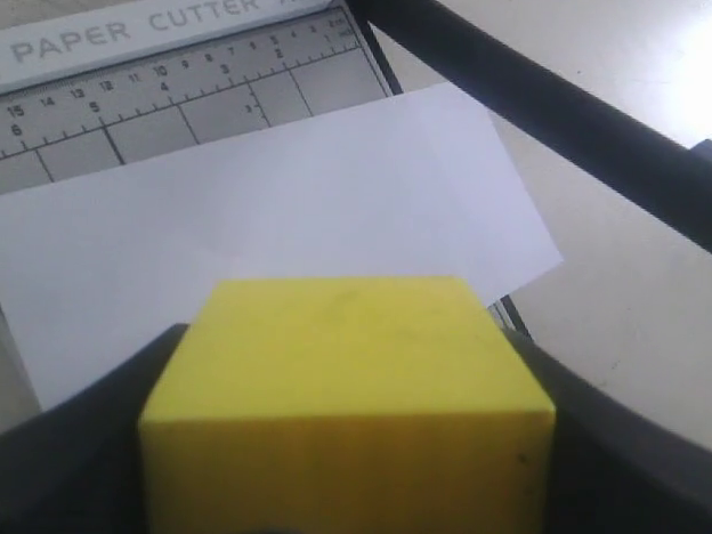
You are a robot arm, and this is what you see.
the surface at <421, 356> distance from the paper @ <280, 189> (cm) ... 14
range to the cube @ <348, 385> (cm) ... 8
